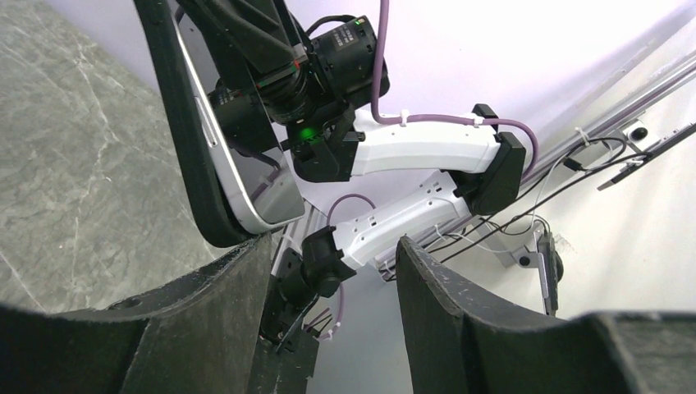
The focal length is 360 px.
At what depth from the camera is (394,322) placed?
0.811 metres

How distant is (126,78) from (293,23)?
57.1 cm

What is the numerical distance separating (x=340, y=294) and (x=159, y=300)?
67.2cm

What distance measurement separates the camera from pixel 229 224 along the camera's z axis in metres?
0.129

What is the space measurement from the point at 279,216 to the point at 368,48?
0.209 metres

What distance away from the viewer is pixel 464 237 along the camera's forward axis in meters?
0.821

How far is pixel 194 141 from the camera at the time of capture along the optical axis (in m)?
0.127

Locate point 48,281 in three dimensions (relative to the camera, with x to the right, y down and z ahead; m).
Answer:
(-0.316, 0.086, 0.370)

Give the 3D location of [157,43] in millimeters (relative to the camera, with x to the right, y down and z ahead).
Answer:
(-68, -55, 125)

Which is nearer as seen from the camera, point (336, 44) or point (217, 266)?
point (217, 266)

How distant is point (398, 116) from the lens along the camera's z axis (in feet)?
1.269

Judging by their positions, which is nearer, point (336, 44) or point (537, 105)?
point (336, 44)

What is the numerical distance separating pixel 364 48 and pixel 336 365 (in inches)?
19.95

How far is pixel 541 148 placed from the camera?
791 mm

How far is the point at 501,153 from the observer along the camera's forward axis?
416 mm

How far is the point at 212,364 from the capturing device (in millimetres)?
86

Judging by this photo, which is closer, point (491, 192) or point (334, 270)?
point (491, 192)

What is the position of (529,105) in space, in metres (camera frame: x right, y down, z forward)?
(0.393, -0.202, 0.758)

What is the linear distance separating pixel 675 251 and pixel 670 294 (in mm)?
197

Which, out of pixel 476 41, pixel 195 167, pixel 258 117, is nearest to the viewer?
pixel 195 167

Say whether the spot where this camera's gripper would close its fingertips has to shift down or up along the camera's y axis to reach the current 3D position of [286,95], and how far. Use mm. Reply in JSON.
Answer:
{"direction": "up", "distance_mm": 102}

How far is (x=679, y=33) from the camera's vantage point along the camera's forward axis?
0.699 meters

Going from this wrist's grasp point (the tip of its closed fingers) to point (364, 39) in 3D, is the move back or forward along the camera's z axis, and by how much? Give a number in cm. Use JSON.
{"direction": "forward", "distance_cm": 14.9}

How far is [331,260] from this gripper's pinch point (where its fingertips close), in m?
0.377

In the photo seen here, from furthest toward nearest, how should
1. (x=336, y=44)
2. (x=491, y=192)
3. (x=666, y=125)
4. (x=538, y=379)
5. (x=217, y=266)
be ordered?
1. (x=666, y=125)
2. (x=491, y=192)
3. (x=336, y=44)
4. (x=217, y=266)
5. (x=538, y=379)

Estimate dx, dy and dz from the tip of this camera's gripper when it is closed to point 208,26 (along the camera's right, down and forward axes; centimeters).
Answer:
(-6.3, -10.3, 2.6)

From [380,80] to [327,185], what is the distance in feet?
1.729
